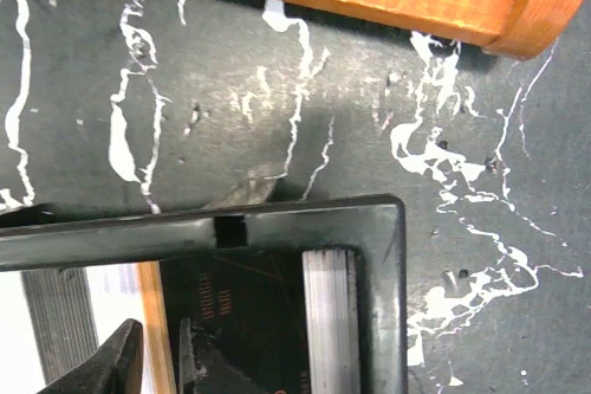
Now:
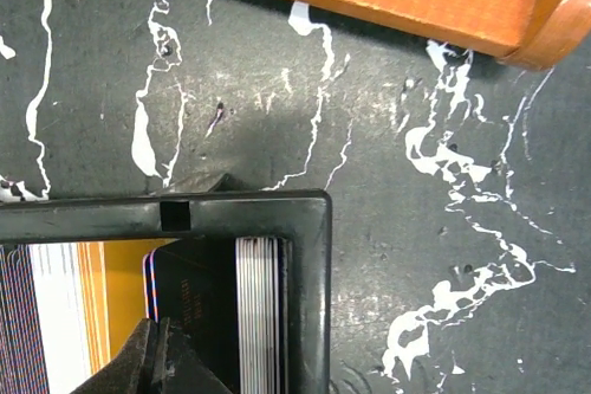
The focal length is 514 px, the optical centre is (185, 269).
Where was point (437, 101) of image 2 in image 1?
[424, 95]
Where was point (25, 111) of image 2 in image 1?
[5, 119]
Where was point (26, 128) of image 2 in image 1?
[7, 136]
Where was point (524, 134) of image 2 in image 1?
[521, 128]
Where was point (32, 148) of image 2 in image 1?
[14, 156]
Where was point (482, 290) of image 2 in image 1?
[480, 296]
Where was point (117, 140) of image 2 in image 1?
[95, 145]
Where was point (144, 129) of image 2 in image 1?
[122, 134]
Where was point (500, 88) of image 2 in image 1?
[492, 79]
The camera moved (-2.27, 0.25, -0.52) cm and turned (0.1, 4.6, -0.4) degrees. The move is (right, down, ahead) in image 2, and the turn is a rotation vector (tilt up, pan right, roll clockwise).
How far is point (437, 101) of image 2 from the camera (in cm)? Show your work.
Same point in image 1: (424, 95)
Lens distortion: small
Without the rotation = (424, 95) rotated by (-0.1, -4.6, 0.4) degrees = (377, 103)
Disparity in x = 377 - 437 = -60 px
Pixels from centre = 377 - 185 = 192 px
Depth = (focal length · move right - pixels from centre · move ahead) / disparity = (514 · (-2.27) - 192 · (-0.52)) / (-60) = (-1166.78 - (-99.84)) / (-60) = -1066.94 / (-60) = 17.8 cm
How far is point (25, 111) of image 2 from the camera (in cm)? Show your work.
Same point in image 1: (5, 119)
Lens distortion: small
Without the rotation = (5, 119) rotated by (-0.1, -4.6, 0.4) degrees = (-42, 114)
Disparity in x = -42 - 25 = -67 px
Pixels from centre = -42 - 185 = -227 px
Depth = (focal length · move right - pixels from centre · move ahead) / disparity = (514 · (-2.27) - (-227) · (-0.52)) / (-67) = (-1166.78 - 118.04) / (-67) = -1284.82 / (-67) = 19.2 cm
